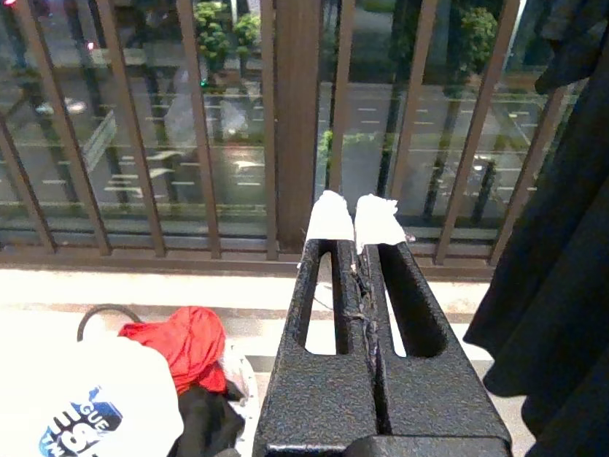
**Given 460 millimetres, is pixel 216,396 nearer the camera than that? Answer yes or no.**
no

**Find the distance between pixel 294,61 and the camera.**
800 millimetres

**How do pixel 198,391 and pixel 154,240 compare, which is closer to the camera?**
pixel 198,391

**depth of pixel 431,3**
732 millimetres

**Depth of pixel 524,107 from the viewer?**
844 millimetres

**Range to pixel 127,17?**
787 millimetres

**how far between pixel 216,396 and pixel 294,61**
589 millimetres

